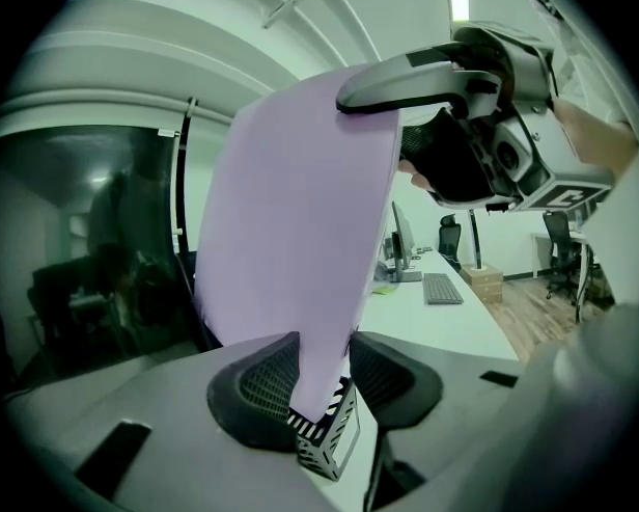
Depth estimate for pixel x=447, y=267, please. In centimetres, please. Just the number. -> 90
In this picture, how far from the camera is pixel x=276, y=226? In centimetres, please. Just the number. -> 13
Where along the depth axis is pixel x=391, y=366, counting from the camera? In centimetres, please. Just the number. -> 6
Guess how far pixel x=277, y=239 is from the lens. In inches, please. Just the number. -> 5
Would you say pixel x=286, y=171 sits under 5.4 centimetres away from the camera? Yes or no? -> no
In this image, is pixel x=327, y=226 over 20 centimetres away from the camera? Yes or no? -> no
